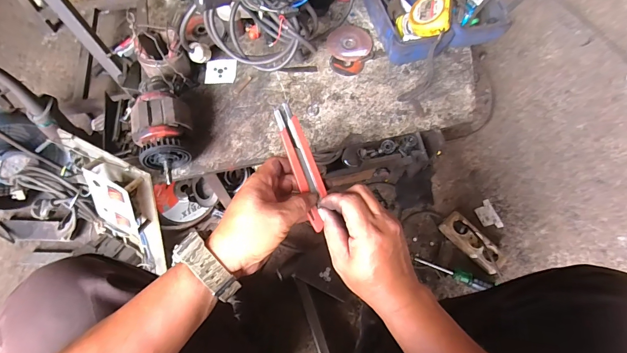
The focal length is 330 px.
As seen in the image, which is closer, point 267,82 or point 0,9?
point 267,82

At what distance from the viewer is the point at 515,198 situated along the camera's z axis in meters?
0.884

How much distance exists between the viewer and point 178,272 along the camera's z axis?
30.7 centimetres

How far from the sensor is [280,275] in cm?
76.2

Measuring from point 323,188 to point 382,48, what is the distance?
1.380 feet

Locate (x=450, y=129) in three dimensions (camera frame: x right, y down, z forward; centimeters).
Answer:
(40.0, -13.6, 97.9)

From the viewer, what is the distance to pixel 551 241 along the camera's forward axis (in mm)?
849

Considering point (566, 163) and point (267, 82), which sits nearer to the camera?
point (267, 82)

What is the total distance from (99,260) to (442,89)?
2.036 ft

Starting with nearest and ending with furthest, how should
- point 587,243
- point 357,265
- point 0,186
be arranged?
1. point 357,265
2. point 0,186
3. point 587,243

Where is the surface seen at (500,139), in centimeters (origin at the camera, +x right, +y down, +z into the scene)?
(53.0, -10.6, 95.9)

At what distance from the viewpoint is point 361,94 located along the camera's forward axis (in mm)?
638

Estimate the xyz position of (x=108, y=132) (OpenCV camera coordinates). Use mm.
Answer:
(-376, -81, 596)

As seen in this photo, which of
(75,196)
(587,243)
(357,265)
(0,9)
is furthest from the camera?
(0,9)

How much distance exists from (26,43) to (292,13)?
1039mm

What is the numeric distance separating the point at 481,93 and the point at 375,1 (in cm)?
53.8

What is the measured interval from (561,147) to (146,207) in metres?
1.064

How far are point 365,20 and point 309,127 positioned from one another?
0.292 meters

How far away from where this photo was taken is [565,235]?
856 mm

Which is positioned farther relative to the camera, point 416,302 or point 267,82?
point 267,82

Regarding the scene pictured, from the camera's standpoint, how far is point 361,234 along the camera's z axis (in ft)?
1.076

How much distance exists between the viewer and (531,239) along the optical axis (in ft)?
2.798

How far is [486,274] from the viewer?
79.7cm
